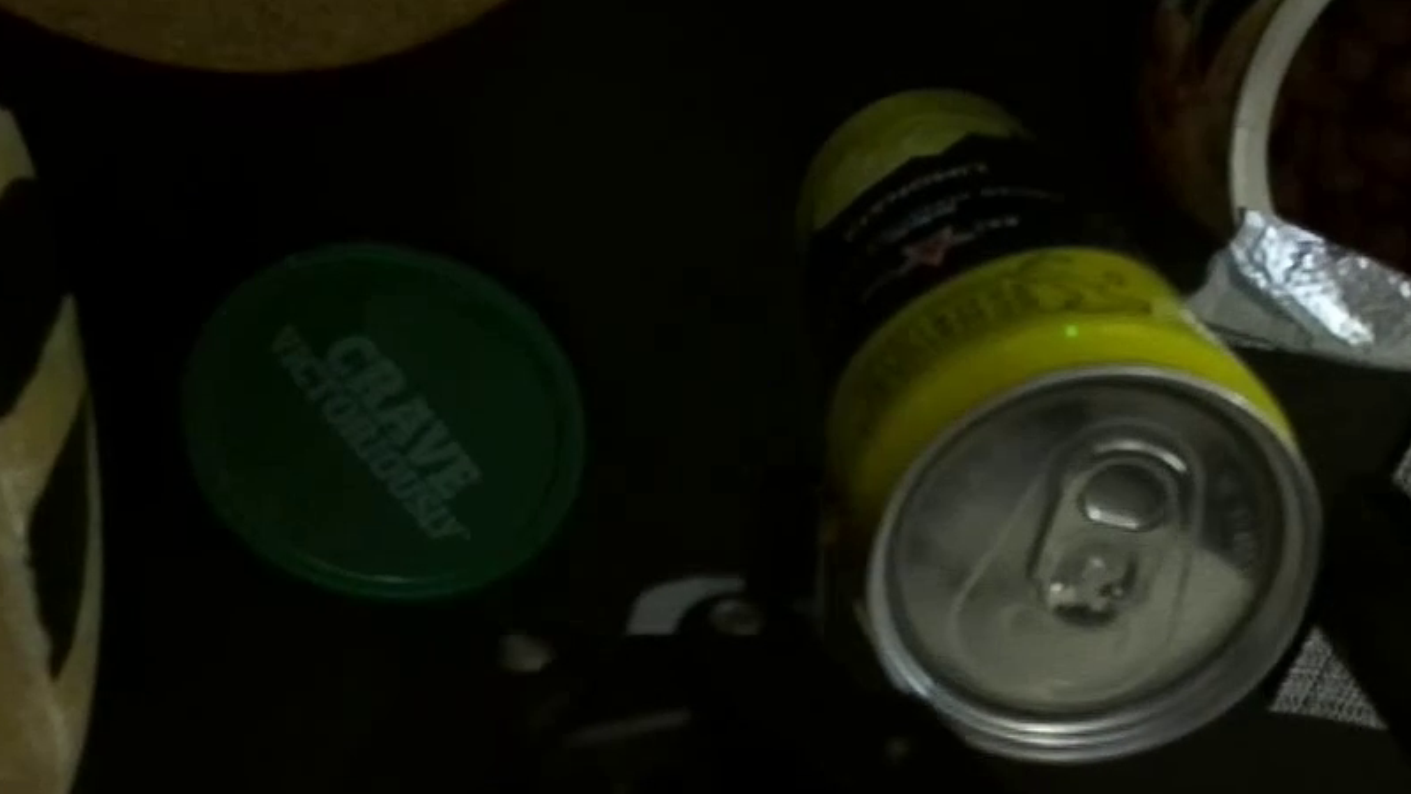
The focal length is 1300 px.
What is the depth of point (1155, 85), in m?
0.254
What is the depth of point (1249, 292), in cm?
22.7
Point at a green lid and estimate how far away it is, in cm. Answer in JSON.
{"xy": [384, 421], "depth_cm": 29.0}
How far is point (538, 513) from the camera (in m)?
0.301
